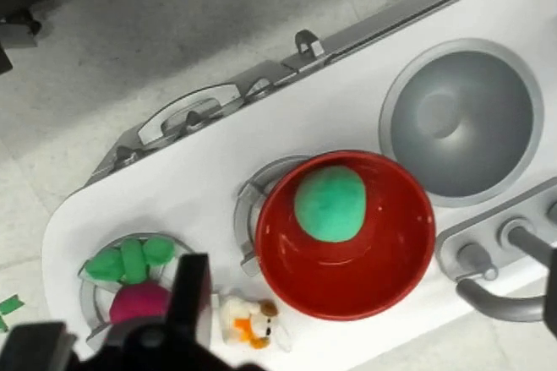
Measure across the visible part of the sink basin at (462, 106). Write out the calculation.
True size ~ 15.3 cm
Opposite edges: (410, 63), (520, 173)
Size in the image = sqrt((520 - 410)**2 + (173 - 63)**2) = 156 px
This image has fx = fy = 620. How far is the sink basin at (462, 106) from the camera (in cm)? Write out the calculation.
Depth = focal length * true size / size in the image = 620 * 15.3 / 156 = 60.8 cm
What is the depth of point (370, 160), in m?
0.535
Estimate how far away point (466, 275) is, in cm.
61.9
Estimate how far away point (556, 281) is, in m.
0.158
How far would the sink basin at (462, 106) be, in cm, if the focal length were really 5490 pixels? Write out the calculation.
Depth = focal length * true size / size in the image = 5490 * 15.3 / 156 = 538.4 cm
